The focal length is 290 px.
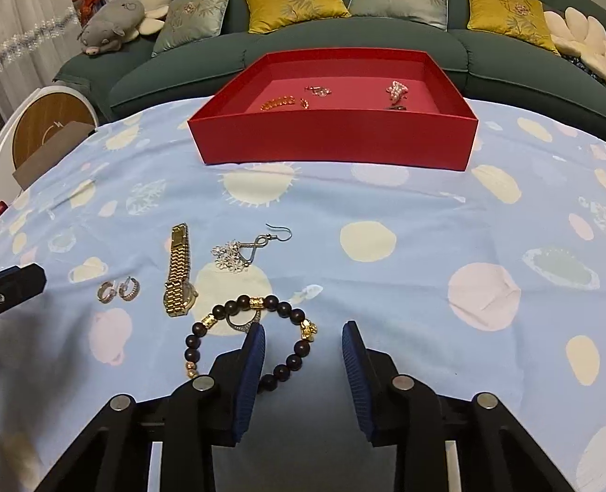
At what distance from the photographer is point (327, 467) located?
0.318 ft

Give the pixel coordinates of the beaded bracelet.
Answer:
(297,348)

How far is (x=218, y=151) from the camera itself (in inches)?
9.53

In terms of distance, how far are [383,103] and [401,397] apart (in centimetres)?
32.0

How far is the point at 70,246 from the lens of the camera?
0.710 ft

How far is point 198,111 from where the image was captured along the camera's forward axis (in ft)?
0.759

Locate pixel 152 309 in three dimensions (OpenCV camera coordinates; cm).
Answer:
(-9.6, 4.0, 16.1)

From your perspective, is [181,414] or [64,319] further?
[64,319]

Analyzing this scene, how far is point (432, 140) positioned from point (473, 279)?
0.110 m

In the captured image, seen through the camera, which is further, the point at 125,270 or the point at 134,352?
the point at 125,270

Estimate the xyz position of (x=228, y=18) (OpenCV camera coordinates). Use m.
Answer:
(-0.355, -1.107, 1.026)

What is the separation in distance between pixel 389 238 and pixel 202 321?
121 millimetres

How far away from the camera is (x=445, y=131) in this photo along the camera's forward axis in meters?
0.182

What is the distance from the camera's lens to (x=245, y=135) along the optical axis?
0.224m

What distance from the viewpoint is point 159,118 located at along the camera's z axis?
0.377m

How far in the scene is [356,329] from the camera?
0.359 ft

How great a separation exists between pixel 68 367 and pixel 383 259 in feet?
0.749

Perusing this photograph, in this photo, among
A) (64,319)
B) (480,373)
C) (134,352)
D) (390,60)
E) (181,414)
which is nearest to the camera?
(181,414)
